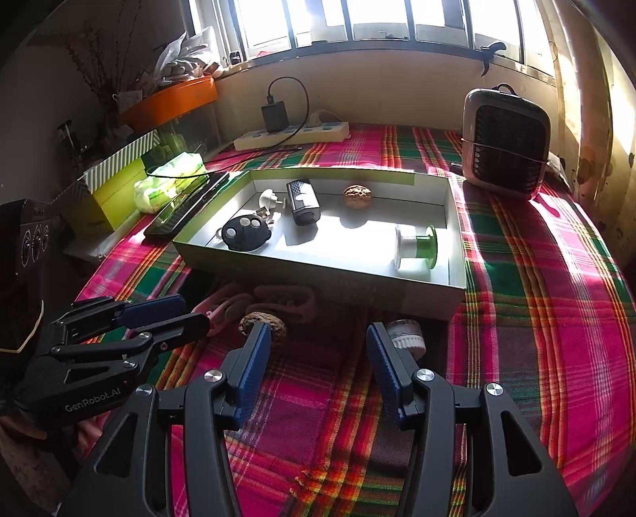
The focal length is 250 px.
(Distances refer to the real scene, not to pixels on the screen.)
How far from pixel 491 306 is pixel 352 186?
171 millimetres

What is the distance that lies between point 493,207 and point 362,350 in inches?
9.10

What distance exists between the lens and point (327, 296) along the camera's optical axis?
170 millimetres

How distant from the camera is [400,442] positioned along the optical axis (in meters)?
0.102

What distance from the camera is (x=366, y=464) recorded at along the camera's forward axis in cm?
9.7

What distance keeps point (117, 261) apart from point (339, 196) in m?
0.330

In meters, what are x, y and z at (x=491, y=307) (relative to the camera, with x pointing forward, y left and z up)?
(0.146, -0.130, -0.030)

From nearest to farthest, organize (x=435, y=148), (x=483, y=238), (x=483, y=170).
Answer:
(x=483, y=238) < (x=483, y=170) < (x=435, y=148)

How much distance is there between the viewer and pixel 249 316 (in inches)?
5.71

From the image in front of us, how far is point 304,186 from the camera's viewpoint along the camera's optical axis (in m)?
0.256

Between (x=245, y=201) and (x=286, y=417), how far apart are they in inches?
10.02

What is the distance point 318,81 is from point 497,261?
0.541m

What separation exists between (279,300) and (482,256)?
178 millimetres

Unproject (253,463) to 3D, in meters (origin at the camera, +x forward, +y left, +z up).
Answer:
(0.103, 0.036, -0.113)

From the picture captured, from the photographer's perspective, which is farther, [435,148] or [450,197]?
[435,148]

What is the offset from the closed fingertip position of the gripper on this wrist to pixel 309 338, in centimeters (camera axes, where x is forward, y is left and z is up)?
(3.0, 0.6, -1.2)

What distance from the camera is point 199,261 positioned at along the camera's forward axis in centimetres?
20.5

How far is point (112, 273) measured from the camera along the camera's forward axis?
10.17 inches

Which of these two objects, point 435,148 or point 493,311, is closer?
point 493,311

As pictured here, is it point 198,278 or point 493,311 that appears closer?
point 493,311

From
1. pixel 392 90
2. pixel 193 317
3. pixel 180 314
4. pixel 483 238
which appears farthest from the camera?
pixel 392 90

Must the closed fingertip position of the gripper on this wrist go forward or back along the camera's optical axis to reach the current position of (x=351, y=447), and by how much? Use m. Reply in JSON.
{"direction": "back", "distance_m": 0.025}

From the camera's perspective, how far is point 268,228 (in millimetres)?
233

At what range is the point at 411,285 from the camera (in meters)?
0.135

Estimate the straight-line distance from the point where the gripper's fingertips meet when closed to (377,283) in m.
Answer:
0.047

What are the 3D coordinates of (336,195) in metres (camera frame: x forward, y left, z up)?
(0.274, -0.023, 0.082)

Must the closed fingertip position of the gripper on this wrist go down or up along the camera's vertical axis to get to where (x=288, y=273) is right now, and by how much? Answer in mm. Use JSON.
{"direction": "up", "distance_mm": 32}
